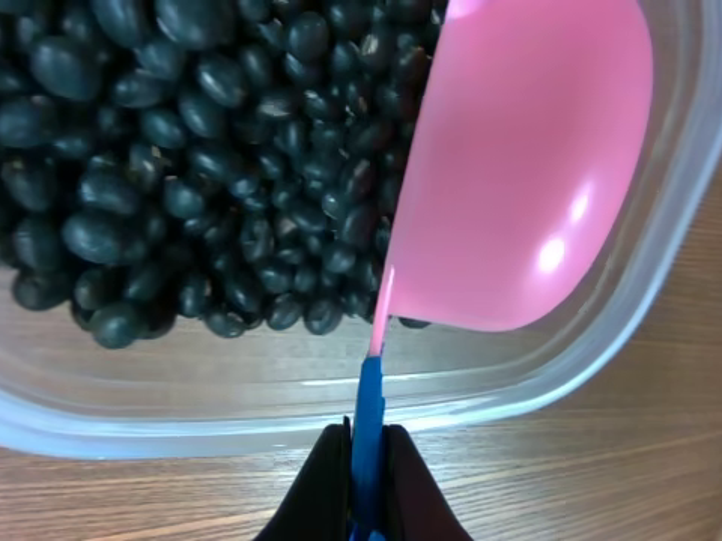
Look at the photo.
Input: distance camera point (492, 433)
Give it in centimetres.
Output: About 24.7 cm.
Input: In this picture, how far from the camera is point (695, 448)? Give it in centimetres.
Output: 35.4 cm.
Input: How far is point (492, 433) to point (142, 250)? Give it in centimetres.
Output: It comes to 20.8 cm.
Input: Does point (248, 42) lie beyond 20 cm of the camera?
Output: No
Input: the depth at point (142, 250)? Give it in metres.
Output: That's 0.091 m.
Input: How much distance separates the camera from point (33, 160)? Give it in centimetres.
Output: I'd estimate 8.1 cm.
